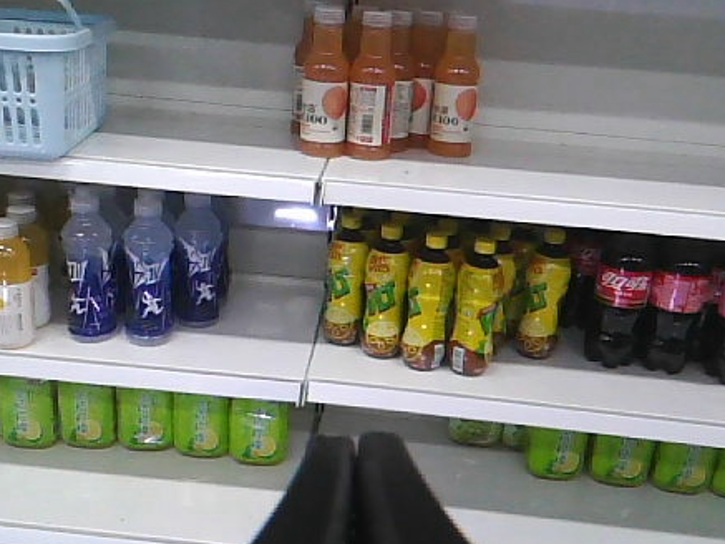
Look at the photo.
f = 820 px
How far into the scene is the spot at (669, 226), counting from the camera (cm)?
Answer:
103.7 cm
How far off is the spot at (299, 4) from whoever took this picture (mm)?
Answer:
1316 mm
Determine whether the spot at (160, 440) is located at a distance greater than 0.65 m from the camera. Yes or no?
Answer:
Yes
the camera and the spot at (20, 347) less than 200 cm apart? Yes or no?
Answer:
Yes
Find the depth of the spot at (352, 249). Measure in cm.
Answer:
121.2 cm
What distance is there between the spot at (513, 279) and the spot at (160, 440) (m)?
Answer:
0.659 m
